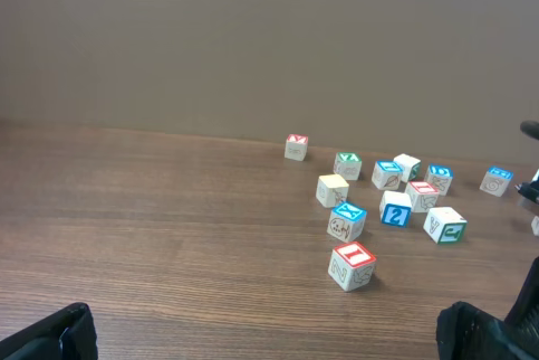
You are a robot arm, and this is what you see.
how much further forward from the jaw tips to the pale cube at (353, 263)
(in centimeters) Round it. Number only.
20
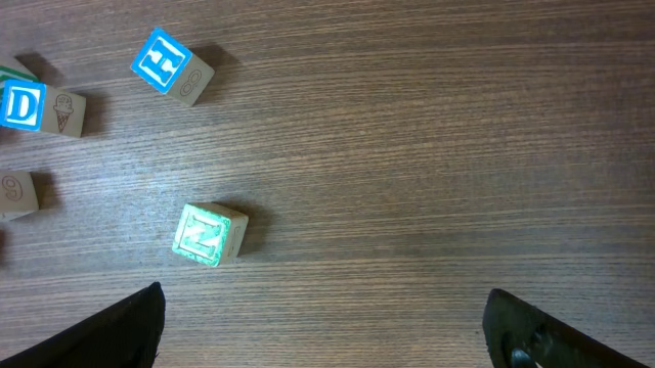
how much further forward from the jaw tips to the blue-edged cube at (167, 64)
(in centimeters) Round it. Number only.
13
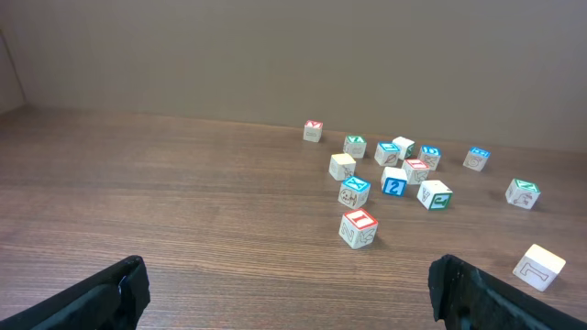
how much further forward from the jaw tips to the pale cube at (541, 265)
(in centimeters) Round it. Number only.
16
